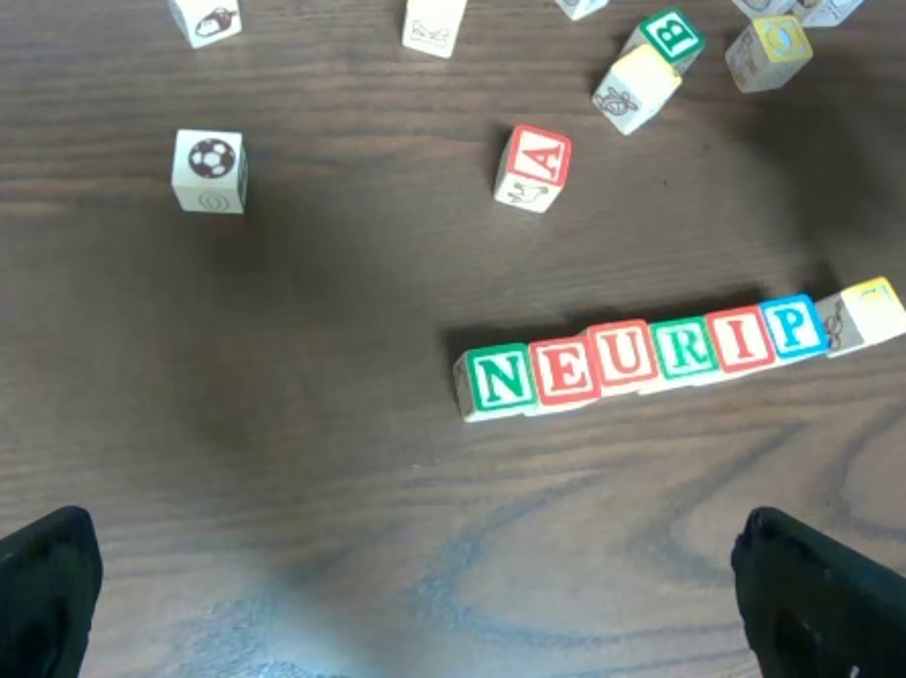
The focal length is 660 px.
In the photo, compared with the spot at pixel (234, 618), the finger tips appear higher.
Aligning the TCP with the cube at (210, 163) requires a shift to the left.
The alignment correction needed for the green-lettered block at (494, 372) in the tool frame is 3.8 centimetres to the right and 8.2 centimetres down.
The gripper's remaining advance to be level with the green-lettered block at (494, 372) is 18.5 centimetres.
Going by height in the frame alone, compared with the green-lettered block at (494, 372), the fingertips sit lower.
